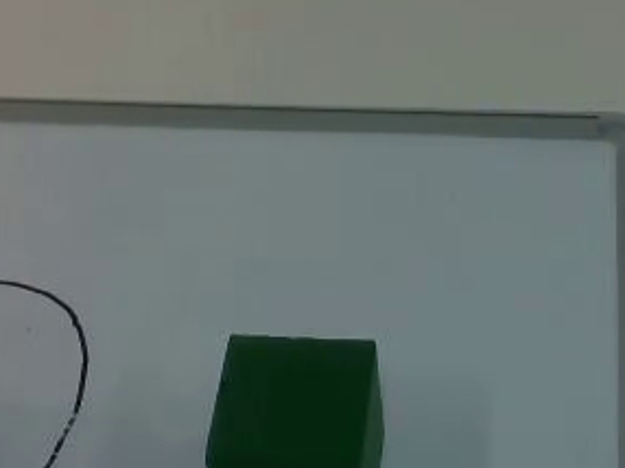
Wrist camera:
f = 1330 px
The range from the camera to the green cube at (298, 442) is 39.5 cm.
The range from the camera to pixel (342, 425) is 39.8 cm.
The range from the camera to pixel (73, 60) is 63.8 cm.
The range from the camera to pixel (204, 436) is 46.7 cm.
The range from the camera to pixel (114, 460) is 46.3 cm.
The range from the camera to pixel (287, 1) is 66.1 cm.
